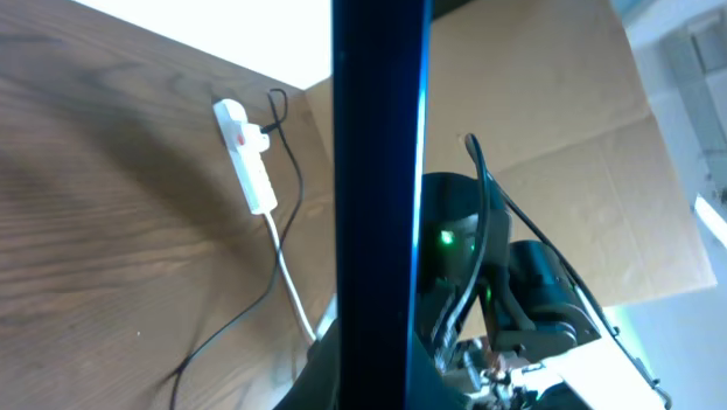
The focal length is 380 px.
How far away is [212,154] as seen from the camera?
61.6 centimetres

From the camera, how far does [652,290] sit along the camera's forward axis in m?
0.870

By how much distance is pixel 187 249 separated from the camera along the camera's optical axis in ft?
1.634

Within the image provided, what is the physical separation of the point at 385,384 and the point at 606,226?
100.1 centimetres

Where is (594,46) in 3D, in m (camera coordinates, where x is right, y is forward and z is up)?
(0.514, 0.836, 0.353)

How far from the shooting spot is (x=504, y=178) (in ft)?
3.115

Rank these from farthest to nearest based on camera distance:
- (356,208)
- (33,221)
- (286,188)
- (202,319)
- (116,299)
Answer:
1. (286,188)
2. (202,319)
3. (116,299)
4. (33,221)
5. (356,208)

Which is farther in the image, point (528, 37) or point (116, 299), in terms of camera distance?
point (528, 37)

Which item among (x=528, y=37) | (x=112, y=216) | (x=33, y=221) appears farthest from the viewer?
(x=528, y=37)

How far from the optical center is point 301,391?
62mm

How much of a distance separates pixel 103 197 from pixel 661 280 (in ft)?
3.553

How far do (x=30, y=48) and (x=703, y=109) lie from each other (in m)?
3.527

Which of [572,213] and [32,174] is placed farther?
[572,213]

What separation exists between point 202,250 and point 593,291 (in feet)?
2.916

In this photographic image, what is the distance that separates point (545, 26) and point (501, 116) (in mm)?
218

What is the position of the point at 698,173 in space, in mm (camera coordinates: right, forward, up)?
(2434, 2728, 229)

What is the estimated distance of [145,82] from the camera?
530 millimetres

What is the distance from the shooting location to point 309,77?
104.2cm

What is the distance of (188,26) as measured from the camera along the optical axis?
61.9cm

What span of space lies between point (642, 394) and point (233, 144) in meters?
0.629

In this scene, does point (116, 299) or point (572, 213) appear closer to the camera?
point (116, 299)

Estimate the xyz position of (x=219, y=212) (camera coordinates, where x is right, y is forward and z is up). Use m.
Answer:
(-0.221, 0.582, -0.011)

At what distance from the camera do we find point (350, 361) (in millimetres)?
61
